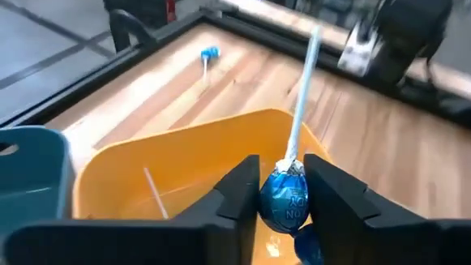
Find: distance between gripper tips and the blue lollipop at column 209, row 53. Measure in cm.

The distance from the fingertips to the blue lollipop at column 209, row 53 is 38.1 cm.

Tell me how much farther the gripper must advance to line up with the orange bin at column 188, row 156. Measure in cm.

Looking down the gripper's axis, the fingertips are behind the orange bin at column 188, row 156 by 14.1 cm.

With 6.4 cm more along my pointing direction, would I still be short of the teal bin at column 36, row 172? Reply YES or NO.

YES.

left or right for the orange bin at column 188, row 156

Relative to the gripper, the orange bin at column 188, row 156 is on the left.

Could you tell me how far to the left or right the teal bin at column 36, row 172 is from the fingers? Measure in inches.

Measured left/right from the fingertips, the teal bin at column 36, row 172 sits 8.8 in to the left.

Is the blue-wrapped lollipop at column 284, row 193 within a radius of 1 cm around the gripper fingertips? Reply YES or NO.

NO.

